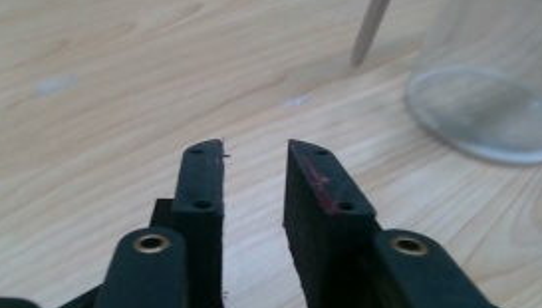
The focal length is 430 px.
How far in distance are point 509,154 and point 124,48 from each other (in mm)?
203

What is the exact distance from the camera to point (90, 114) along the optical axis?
0.201 metres

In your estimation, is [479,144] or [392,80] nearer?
[479,144]

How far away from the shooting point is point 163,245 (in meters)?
0.069

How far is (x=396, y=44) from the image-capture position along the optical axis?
0.274 m

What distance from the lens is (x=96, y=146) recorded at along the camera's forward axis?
18.7 centimetres

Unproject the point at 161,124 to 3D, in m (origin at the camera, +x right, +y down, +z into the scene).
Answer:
(-0.053, -0.014, 0.202)

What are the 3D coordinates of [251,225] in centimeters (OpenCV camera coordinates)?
(-0.8, 2.8, 16.9)

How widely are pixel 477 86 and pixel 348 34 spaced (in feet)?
0.339

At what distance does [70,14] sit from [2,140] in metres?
0.116

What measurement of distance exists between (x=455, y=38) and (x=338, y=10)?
0.120m

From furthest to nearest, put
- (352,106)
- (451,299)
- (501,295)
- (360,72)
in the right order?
1. (360,72)
2. (352,106)
3. (501,295)
4. (451,299)

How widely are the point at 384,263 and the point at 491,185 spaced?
0.149 metres

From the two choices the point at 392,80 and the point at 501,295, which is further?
the point at 392,80

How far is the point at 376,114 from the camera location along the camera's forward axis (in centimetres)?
22.5

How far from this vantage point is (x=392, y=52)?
0.266 metres

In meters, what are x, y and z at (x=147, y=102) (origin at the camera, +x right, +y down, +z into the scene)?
(-0.062, -0.026, 0.212)

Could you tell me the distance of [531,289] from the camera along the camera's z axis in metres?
0.165

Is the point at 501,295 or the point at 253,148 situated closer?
the point at 501,295

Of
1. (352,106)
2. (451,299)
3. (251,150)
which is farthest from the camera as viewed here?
(352,106)

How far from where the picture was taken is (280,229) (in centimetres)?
16.9

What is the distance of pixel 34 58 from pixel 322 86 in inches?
6.35

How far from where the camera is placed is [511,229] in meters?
0.183
